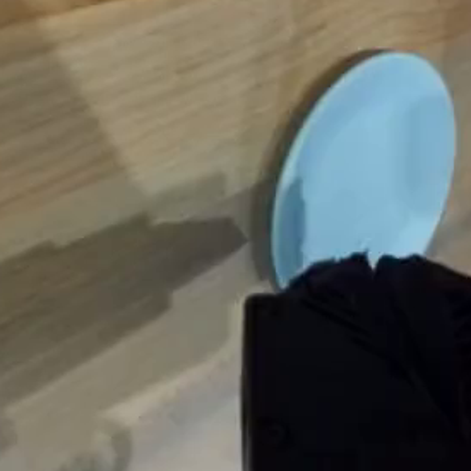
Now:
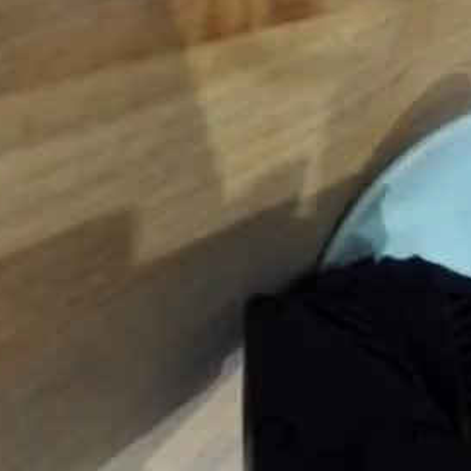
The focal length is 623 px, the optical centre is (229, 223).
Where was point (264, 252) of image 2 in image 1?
[219, 173]
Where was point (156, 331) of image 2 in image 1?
[126, 224]
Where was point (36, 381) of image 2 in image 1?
[28, 242]
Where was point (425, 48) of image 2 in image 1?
[339, 3]
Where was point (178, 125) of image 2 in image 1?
[90, 62]
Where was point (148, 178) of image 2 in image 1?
[76, 99]
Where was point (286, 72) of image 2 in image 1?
[178, 25]
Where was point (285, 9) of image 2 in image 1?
out of view
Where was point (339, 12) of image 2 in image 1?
out of view
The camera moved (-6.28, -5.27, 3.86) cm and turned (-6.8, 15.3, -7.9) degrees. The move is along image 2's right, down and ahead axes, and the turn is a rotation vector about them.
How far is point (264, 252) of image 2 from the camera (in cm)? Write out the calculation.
Same point in image 1: (219, 173)
Lens distortion: small
Without the rotation = (219, 173) rotated by (6.8, -15.3, 7.9) degrees = (59, 81)
Parallax in x = 59 - 264 = -205 px
Pixels from centre = 59 - 229 = -170 px
Depth = (focal length * move right - pixels from centre * move ahead) / parallax = (623 * (-6.28) - (-170) * 3.86) / (-205) = (-3912.44 - (-656.2)) / (-205) = -3256.24 / (-205) = 15.9 cm
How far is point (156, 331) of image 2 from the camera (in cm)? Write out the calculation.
Same point in image 1: (126, 224)
Lens distortion: small
Without the rotation = (126, 224) rotated by (6.8, -15.3, 7.9) degrees = (-52, 119)
Parallax in y = 119 - 331 = -212 px
Pixels from centre = 119 - 223 = -104 px
Depth = (focal length * move down - pixels from centre * move ahead) / parallax = (623 * (-5.27) - (-104) * 3.86) / (-212) = (-3283.21 - (-401.44)) / (-212) = -2881.77 / (-212) = 13.6 cm
